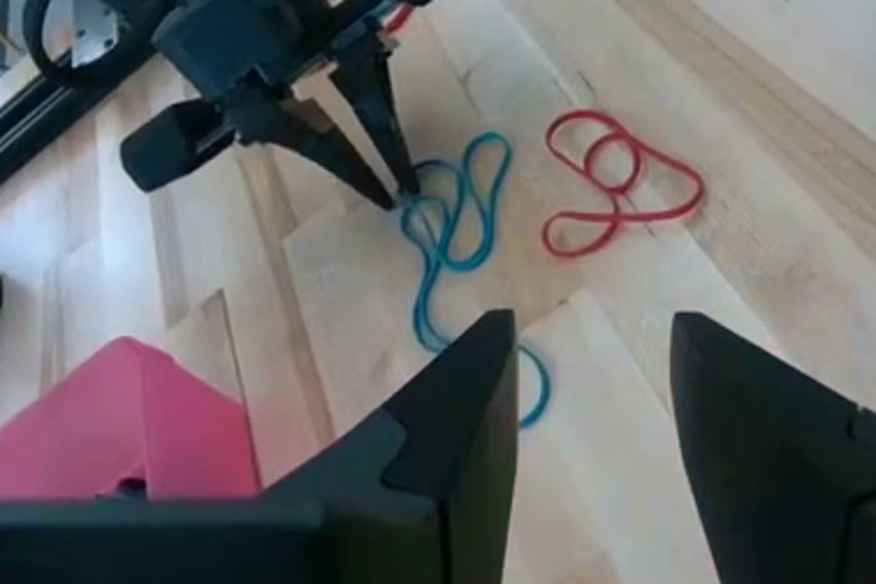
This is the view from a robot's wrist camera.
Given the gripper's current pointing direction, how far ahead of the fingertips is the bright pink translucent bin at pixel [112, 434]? Still 8.2 inches.
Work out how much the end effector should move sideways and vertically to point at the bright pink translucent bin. Correction is 8.4 inches left and 6.7 inches down.
